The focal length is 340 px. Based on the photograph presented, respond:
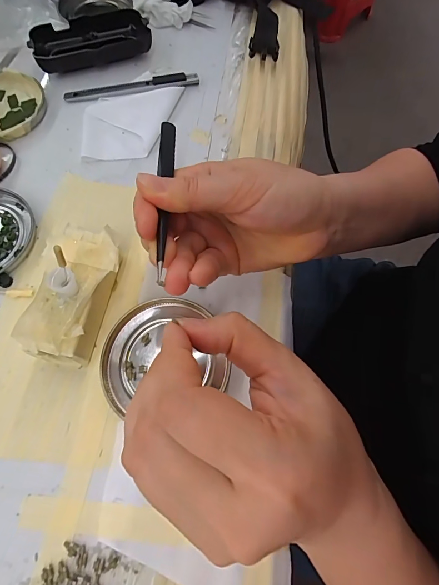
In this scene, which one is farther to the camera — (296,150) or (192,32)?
(192,32)

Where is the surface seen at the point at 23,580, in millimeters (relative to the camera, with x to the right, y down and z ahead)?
(-100, 144, 199)

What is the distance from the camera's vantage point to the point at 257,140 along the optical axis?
0.937 feet

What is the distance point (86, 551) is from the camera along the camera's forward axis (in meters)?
0.203

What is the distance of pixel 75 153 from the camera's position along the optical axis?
27.9 centimetres

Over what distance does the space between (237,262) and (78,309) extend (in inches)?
3.88

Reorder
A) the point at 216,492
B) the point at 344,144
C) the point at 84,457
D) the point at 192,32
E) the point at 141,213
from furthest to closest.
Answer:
the point at 344,144
the point at 192,32
the point at 84,457
the point at 141,213
the point at 216,492

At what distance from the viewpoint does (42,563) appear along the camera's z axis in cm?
20.1

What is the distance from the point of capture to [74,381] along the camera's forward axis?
22.8 centimetres

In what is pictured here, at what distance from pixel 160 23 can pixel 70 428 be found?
1.280ft

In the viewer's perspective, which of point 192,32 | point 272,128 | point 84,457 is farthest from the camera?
point 192,32

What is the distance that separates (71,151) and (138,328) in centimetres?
16.7

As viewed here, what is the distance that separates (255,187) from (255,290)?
91 millimetres

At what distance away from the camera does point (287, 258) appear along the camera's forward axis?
20.8 cm

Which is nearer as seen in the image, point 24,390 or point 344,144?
point 24,390

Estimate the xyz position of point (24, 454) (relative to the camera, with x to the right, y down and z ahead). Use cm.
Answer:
(-11.3, 9.1, 21.4)

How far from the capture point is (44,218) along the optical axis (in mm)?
260

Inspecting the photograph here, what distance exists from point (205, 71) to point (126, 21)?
0.095 m

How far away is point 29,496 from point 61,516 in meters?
0.022

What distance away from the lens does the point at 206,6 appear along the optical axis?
0.347m

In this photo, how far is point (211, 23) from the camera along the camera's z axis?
0.336m

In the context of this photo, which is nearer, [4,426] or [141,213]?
[141,213]

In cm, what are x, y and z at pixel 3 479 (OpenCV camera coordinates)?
(-12.2, 10.3, 21.1)
